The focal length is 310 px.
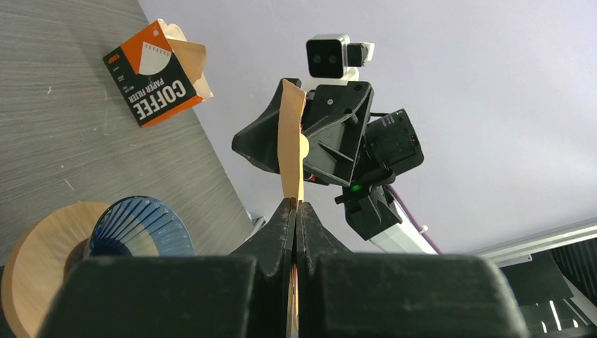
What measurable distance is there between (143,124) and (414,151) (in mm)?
460

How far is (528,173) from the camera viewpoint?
0.699 metres

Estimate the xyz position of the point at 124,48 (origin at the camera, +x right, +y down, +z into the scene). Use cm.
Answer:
(-29.1, -20.6, 50.6)

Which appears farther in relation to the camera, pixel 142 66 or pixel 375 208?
pixel 142 66

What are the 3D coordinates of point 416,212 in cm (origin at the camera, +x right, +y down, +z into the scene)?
(29.8, 10.4, 76.7)

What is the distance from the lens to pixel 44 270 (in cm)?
20.5

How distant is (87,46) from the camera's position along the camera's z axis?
1.648ft

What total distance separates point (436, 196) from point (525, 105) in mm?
276

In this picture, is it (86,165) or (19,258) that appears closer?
(19,258)

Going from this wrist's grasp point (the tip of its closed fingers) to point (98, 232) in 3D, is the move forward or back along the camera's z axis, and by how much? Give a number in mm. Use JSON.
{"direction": "forward", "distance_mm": 66}

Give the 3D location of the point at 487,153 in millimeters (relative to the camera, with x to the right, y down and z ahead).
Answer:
(439, -41, 701)

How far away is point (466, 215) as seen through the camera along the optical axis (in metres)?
0.751

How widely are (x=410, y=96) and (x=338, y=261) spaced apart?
72.8 cm

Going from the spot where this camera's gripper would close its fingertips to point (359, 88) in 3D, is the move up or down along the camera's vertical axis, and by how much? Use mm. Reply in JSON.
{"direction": "up", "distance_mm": 96}

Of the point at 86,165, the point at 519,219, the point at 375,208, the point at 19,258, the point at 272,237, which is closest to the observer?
the point at 272,237

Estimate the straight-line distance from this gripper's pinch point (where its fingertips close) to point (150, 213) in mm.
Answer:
162

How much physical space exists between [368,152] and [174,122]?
453 millimetres

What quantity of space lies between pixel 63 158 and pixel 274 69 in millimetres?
474

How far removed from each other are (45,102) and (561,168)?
98.0cm

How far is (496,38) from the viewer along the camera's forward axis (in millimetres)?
633

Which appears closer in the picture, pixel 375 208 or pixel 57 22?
pixel 375 208

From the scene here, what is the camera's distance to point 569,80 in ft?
2.074

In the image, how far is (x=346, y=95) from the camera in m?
0.281

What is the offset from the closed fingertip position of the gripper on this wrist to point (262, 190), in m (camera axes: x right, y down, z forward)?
(-0.093, 0.035, 0.674)

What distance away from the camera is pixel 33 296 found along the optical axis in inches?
7.64

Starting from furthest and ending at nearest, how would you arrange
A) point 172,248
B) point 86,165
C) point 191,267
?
point 86,165, point 172,248, point 191,267

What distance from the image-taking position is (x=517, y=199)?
0.720 metres
